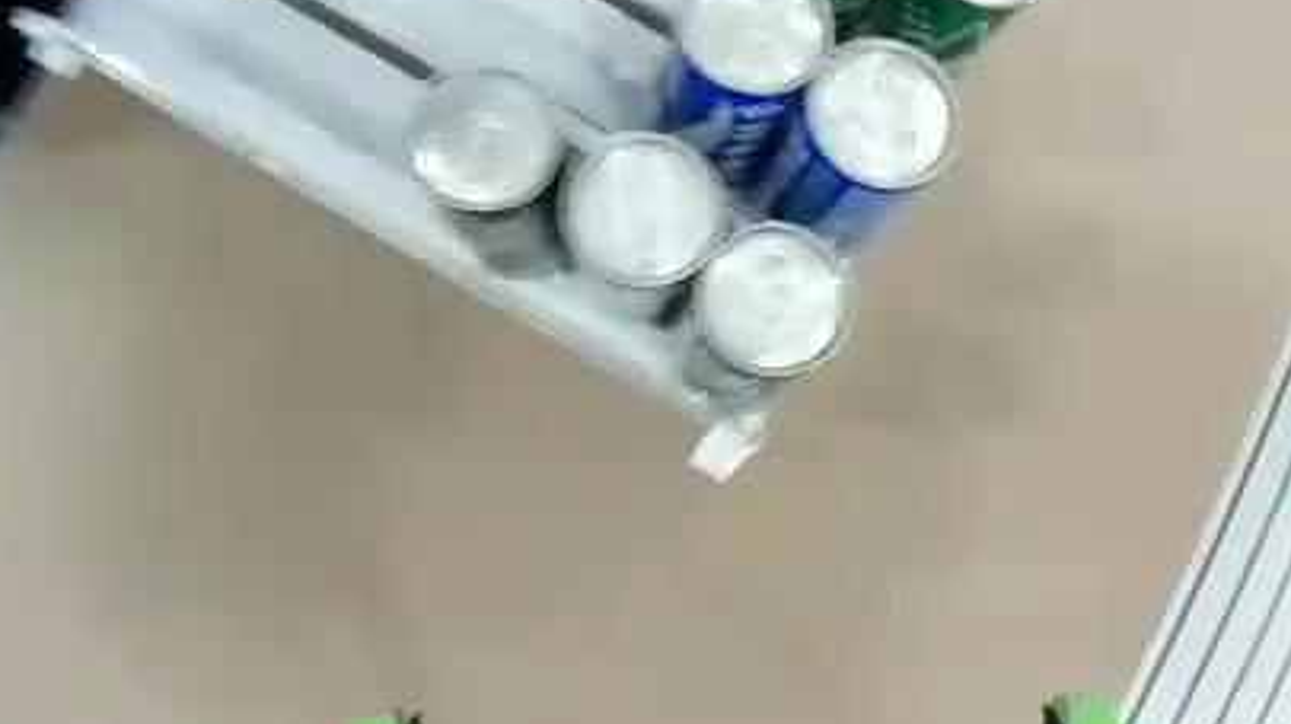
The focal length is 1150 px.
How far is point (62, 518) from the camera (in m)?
0.454
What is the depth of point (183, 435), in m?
0.466
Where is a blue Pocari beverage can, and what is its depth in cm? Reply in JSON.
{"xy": [750, 49], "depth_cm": 36.8}
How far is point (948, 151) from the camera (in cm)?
37.4
